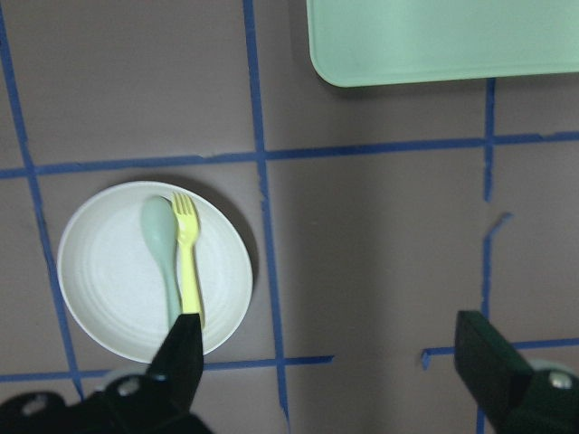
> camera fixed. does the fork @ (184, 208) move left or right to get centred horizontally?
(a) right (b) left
(a)
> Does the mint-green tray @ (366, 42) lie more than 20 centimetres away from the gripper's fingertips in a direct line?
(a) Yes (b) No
(a)
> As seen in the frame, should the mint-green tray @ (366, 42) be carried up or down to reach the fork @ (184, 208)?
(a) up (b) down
(b)
